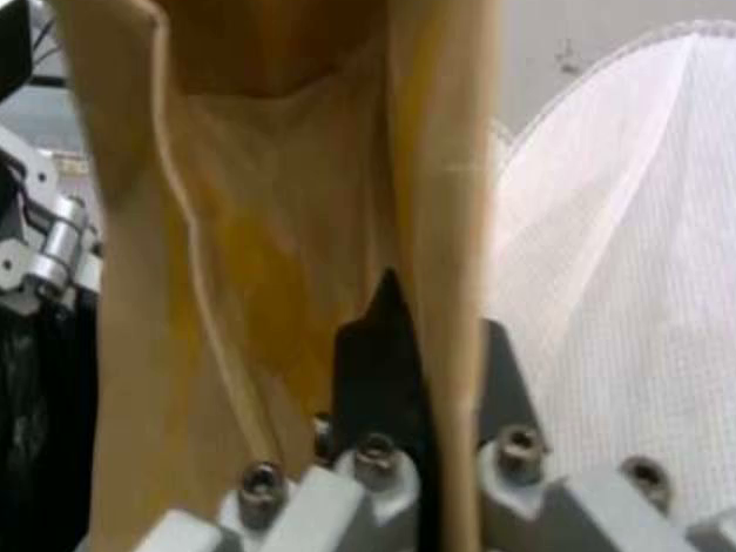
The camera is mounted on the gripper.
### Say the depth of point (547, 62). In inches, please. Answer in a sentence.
The z-distance from the camera to point (547, 62) is 47.8 inches.

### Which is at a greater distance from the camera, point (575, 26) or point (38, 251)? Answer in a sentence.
Of point (575, 26) and point (38, 251), the one farther from the camera is point (575, 26).

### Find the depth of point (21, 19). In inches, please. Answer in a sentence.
From the lens, point (21, 19) is about 8.5 inches away.

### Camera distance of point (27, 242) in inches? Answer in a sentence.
In this image, the depth of point (27, 242) is roughly 7.1 inches.

